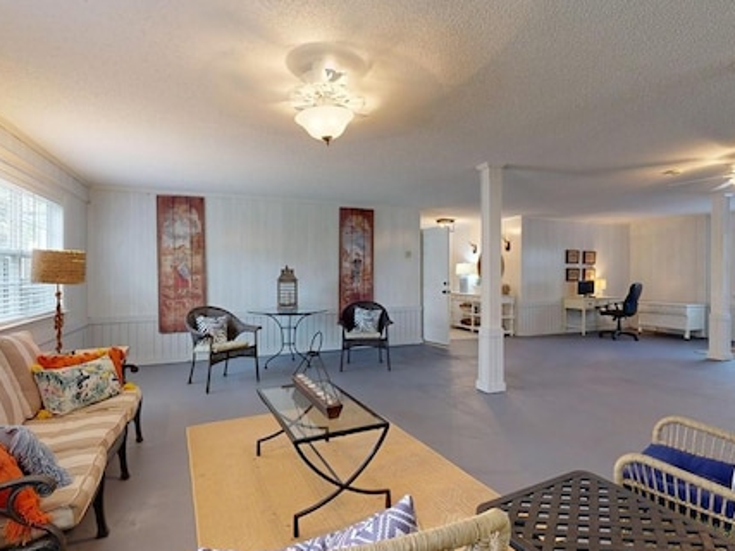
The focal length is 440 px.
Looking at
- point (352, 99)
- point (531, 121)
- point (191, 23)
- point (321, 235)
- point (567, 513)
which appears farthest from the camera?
point (321, 235)

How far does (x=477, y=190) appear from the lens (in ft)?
18.3

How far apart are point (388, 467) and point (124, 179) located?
449 cm

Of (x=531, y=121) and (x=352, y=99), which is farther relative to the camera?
(x=531, y=121)

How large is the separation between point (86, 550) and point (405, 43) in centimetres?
275

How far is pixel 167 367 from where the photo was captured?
5.75m

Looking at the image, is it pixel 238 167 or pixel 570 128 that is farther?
pixel 238 167

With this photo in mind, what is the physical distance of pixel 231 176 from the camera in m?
4.98

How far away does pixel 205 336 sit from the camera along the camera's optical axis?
490cm

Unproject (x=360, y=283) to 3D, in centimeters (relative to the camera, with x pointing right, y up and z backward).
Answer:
(-8, -12, -691)

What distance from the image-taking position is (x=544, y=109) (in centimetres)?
283

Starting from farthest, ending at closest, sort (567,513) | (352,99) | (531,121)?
(531,121) > (352,99) > (567,513)

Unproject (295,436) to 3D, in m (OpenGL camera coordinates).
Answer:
(-0.37, -0.84, -2.32)

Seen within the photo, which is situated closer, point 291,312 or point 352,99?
point 352,99

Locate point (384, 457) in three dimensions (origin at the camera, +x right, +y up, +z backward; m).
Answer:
(0.13, -1.22, -2.94)

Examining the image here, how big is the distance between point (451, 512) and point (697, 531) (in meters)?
1.37

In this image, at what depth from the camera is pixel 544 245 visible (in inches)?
329

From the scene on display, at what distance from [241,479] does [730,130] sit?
4.26m

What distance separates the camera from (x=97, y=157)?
4.22m

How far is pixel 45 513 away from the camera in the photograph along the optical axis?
5.39 ft

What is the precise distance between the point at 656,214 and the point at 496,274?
17.5 feet

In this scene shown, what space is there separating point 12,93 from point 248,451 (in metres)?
2.68

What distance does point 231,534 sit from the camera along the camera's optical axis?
2.14 metres
